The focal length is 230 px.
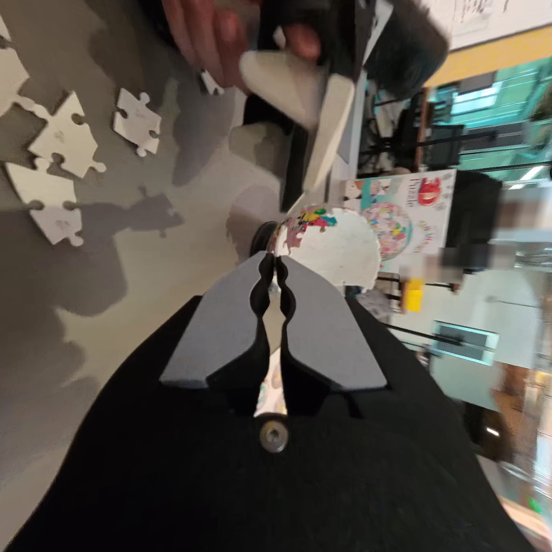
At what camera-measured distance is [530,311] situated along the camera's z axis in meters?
4.746

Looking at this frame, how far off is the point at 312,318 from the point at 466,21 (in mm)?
467

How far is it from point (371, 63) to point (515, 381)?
704.2 cm

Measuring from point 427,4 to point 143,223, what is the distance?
1.385ft

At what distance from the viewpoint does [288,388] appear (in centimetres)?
7.6

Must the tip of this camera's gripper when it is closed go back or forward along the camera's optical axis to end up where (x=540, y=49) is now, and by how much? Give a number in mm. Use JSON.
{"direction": "forward", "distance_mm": 170}

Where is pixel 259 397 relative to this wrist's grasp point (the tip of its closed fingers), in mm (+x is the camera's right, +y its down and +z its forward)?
(-23, 177, 175)

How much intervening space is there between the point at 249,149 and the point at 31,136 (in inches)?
4.68

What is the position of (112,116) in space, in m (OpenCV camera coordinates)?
(-0.102, -0.100, 0.145)

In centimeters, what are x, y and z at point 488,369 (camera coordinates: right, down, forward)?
(449.5, 199.0, 490.9)

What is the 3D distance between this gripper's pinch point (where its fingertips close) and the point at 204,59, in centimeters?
13.3

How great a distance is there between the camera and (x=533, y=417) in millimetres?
4042

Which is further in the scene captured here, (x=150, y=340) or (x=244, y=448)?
(x=150, y=340)

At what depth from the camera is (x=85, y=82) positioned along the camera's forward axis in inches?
5.21

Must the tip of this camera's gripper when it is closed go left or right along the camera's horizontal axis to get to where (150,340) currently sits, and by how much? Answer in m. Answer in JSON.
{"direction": "left", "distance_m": 0.040}

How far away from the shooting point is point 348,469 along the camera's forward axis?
4.5 cm

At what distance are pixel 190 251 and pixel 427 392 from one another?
0.626 ft

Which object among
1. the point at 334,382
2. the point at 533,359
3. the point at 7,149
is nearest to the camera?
the point at 334,382

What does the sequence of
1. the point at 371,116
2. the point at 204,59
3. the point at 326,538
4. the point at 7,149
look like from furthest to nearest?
the point at 371,116 → the point at 204,59 → the point at 7,149 → the point at 326,538

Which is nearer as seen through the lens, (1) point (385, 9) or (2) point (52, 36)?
(2) point (52, 36)

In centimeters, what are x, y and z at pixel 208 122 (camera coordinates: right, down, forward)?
(-5.9, -13.5, 20.3)

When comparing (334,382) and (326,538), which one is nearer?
(326,538)

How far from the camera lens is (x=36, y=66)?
4.57 inches

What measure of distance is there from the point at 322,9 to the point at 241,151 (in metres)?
0.083

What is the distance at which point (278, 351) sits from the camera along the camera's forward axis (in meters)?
0.352

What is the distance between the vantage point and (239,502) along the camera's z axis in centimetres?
4.1

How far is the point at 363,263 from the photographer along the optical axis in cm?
28.4
